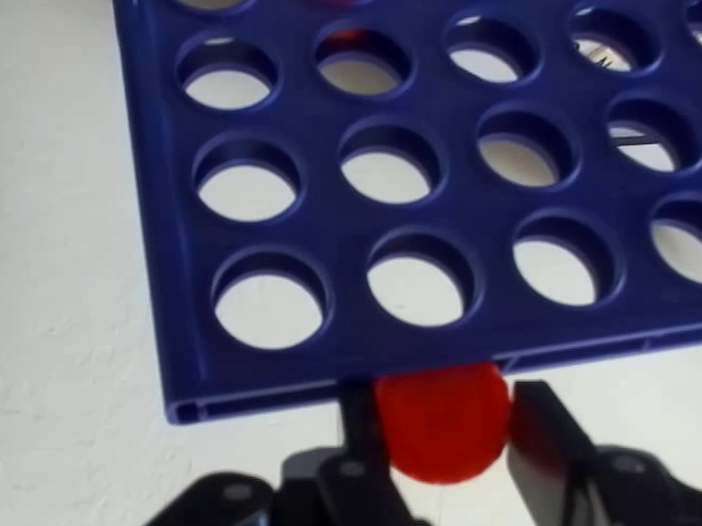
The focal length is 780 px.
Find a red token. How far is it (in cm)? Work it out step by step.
Location: (443, 407)
Edges: (438, 371), (455, 483)
Size in the image = √((455 - 438)² + (483 - 371)²) = 113 px
Physical size ≈ 2.4 cm
Depth = focal length · physical size / size in the image = 780 · 2.4 / 113 = 16.6 cm
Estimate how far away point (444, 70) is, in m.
0.20
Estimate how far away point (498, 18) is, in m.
0.21
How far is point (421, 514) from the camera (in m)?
0.38
